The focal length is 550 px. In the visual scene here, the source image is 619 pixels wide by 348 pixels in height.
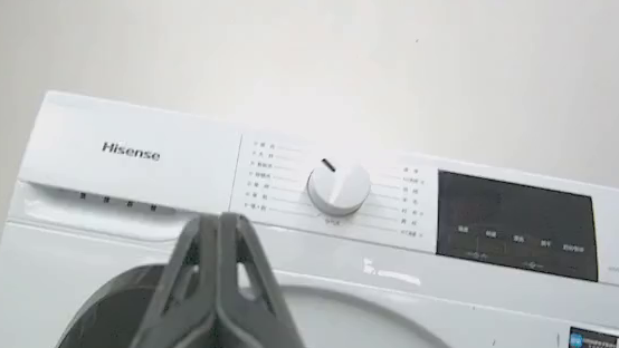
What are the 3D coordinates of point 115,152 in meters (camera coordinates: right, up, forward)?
(-0.190, 0.021, 0.508)

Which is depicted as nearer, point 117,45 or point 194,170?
point 194,170

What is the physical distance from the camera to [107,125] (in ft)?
1.694

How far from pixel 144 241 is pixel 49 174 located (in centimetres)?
11.1

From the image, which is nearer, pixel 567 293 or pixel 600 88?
pixel 567 293

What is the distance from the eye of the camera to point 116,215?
489 mm

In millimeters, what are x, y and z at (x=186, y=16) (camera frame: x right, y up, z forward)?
(-249, 313, 1068)

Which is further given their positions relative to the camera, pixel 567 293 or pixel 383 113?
pixel 383 113

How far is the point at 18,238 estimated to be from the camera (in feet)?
1.509

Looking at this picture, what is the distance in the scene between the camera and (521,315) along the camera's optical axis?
1.709ft

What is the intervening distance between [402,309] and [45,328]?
322 millimetres

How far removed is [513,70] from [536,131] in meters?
0.129

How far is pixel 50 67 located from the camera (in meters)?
1.008

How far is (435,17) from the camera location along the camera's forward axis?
115.0 cm

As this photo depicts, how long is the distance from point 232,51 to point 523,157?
1.971ft

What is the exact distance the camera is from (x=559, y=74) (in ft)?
3.852

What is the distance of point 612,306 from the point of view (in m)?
0.540

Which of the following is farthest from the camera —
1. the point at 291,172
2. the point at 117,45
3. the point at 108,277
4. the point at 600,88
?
the point at 600,88

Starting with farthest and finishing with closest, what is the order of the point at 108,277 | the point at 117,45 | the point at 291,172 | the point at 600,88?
the point at 600,88, the point at 117,45, the point at 291,172, the point at 108,277

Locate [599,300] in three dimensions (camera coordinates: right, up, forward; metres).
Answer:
(0.266, -0.119, 0.540)

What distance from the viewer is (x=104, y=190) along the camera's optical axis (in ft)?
1.603

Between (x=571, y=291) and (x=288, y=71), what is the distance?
69.1 cm

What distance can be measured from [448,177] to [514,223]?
0.076 metres
